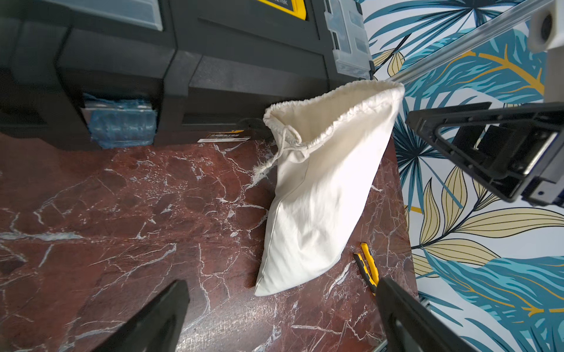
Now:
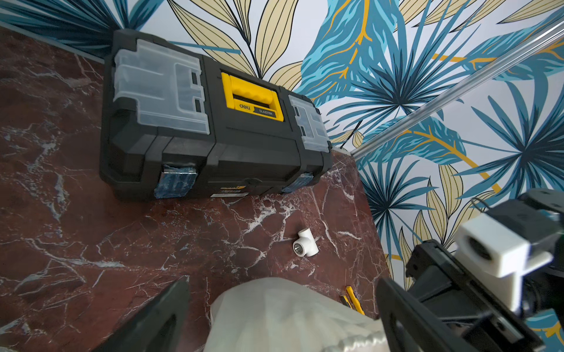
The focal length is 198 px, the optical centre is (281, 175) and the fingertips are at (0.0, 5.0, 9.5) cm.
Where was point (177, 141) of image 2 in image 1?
[87, 40]
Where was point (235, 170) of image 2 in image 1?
[225, 106]
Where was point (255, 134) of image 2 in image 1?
[254, 39]
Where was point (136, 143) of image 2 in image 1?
out of view
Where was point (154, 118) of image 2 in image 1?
out of view
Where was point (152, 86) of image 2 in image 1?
out of view
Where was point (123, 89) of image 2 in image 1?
out of view
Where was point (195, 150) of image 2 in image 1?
[136, 63]
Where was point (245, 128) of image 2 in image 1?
[236, 26]
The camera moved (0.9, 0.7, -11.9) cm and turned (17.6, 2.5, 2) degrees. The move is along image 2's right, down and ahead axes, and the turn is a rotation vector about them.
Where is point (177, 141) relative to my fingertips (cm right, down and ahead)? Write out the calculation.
Match in image 1: (87, 40)
Lens distortion: small
With the camera's turn undone = (87, 40) rotated by (-17.6, -2.5, -2) degrees = (95, 118)
Shift in x = 95 - 177 = -82 px
Pixels from centre = 95 - 281 = -186 px
Depth = (focal length · move right - pixels from centre · move ahead) / shift = (198 · 0.9 - (-186) · (-11.9)) / (-82) = (178.2 - 2213.4) / (-82) = -2035.2 / (-82) = 24.8 cm
Right of the camera ≈ -13.1 cm
Down from the camera ≈ -3.9 cm
From the fingertips = (right, down, depth) - fingertips = (-13.1, -3.9, 24.8) - (0.0, 5.0, 9.5) = (-13.1, -8.9, 15.3) cm
Between the fingers? no
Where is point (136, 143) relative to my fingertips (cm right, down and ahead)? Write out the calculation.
Match in image 1: out of view, so can't triangulate
Depth ≈ 21.9 cm
Right of the camera ≈ -16.1 cm
Down from the camera ≈ -3.3 cm
From the fingertips = (right, down, depth) - fingertips = (-16.1, -3.3, 21.9) - (0.0, 5.0, 9.5) = (-16.1, -8.3, 12.4) cm
Between the fingers? no
